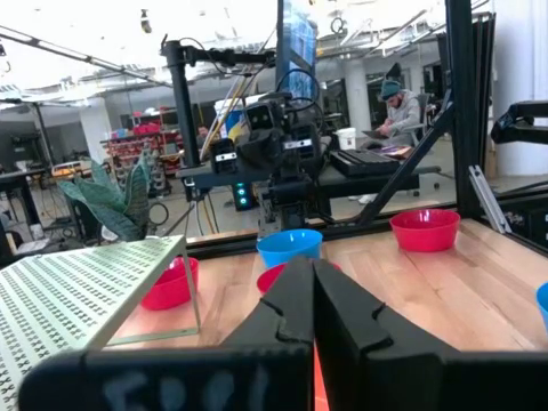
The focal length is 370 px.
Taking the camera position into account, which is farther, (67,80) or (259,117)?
(67,80)

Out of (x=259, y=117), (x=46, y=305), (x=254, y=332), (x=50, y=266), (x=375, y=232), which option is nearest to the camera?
(x=254, y=332)

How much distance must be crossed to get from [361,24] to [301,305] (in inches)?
201.65

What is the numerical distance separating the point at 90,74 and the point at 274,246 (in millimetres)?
4740

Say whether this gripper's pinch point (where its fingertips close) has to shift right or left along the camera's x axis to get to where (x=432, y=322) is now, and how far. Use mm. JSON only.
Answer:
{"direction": "right", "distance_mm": 199}

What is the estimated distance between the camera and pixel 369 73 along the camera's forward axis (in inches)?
171.81

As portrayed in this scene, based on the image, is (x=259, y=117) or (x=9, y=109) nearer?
(x=259, y=117)

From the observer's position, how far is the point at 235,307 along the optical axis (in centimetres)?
64.1

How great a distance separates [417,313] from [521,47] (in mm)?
3976

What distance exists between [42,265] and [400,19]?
5080mm

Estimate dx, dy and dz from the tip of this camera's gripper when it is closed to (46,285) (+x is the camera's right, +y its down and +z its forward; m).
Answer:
(-0.228, 0.056, 0.242)

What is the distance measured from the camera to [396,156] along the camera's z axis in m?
1.297

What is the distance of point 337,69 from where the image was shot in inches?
171.79

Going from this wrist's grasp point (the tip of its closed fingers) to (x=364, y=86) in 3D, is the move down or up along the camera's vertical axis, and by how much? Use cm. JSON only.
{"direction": "up", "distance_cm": 142.8}

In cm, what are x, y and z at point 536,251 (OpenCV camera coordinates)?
(46.0, 8.1, 63.2)

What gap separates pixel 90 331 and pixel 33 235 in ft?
15.874

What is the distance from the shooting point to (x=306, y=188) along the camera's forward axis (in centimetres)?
76.5

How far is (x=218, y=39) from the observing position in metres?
4.551

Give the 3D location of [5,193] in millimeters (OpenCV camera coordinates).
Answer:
(-3046, -135, 4221)

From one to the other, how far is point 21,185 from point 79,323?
4.798 metres

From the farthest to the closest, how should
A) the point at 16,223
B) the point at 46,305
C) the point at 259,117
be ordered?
the point at 16,223, the point at 259,117, the point at 46,305

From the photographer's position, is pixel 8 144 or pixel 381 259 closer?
pixel 381 259

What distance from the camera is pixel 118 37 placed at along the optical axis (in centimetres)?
439.6

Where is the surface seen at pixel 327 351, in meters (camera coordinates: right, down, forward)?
(0.012, 0.033, 0.083)

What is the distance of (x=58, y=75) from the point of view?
452.6 cm

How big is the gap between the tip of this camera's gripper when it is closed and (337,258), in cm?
66.6

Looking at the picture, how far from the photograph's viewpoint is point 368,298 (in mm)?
77
